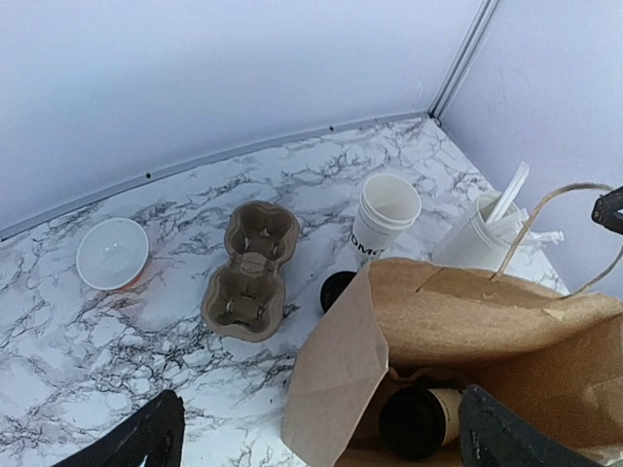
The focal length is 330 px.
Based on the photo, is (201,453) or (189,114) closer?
(201,453)

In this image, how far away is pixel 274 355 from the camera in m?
0.432

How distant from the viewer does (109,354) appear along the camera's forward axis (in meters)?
0.383

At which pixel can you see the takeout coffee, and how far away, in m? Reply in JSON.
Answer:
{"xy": [421, 421], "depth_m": 0.297}

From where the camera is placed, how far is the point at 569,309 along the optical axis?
0.228 metres

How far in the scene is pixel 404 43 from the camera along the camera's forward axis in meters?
0.604

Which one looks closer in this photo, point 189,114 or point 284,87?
point 189,114

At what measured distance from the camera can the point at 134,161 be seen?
1.757ft

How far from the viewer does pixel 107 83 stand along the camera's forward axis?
0.387m

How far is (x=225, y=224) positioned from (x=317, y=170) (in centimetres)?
21.3

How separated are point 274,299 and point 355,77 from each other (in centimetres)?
48.9

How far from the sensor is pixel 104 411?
1.116ft

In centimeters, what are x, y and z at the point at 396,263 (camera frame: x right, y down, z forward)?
(4.5, 1.3, 18.3)

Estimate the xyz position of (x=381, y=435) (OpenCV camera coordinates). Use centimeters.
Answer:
(7.3, 22.5, 32.8)

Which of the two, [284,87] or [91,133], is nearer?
[91,133]

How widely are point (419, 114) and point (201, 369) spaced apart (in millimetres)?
796

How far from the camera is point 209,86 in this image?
0.495 m

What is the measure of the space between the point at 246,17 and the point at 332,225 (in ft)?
1.232
